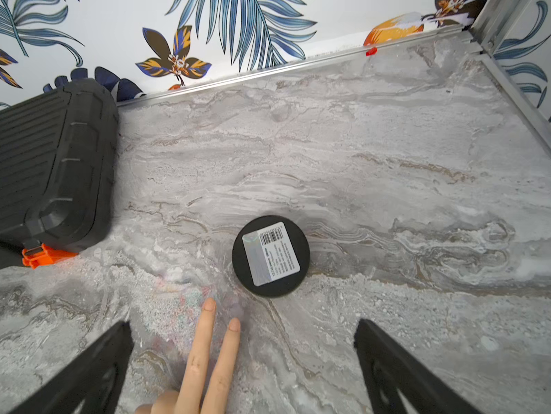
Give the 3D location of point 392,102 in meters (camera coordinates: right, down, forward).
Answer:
(0.167, -0.141, 0.359)

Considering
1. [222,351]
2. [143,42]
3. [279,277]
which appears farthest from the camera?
[143,42]

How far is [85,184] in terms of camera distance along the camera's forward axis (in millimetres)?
267

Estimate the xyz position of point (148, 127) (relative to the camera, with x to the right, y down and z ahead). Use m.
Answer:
(-0.231, -0.133, 0.389)

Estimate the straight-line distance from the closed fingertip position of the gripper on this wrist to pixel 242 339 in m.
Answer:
0.162

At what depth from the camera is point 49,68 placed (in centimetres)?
37.6

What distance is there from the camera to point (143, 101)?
426 mm

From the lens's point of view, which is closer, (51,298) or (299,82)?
(51,298)

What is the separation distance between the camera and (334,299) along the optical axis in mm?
248

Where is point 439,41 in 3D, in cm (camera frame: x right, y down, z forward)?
(26.3, -25.1, 41.0)

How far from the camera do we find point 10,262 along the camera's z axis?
0.247 metres

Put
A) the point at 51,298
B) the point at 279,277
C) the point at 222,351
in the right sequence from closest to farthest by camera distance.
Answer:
the point at 222,351, the point at 279,277, the point at 51,298

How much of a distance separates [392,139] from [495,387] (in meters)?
0.248

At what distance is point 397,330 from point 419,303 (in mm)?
33

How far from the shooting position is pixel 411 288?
0.248m

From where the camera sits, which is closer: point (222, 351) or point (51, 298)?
point (222, 351)

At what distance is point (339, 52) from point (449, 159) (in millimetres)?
255

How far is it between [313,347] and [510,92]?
1.316 ft

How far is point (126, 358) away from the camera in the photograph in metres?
0.086

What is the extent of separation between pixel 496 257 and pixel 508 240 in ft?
0.077

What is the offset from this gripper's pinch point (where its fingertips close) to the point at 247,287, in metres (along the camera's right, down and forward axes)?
(-0.018, 0.028, 0.142)

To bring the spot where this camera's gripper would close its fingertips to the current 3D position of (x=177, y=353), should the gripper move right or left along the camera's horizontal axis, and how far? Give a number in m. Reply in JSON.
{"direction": "left", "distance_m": 0.091}

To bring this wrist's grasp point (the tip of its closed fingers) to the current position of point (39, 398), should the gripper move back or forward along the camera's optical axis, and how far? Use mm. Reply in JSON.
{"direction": "back", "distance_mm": 42}

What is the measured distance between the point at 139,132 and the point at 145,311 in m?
0.290

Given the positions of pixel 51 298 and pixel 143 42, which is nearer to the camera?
pixel 51 298

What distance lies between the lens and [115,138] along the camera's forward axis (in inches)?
14.43

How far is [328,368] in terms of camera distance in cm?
22.2
